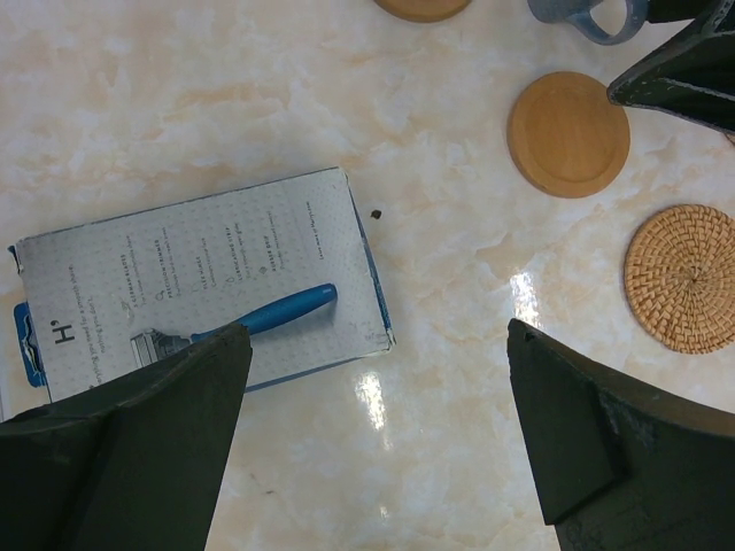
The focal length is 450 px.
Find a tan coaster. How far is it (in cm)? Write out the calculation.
Pixel: (680, 261)
Edges: (679, 206), (679, 351)
Size in the image = 351 − 206 = 145 px
Actual size ≈ 10.5 cm
Distance = focal length × actual size ÷ size in the image = 450 × 10.5 ÷ 145 = 32.6 cm
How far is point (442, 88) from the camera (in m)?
0.311
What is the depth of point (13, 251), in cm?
24.2
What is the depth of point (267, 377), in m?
0.255
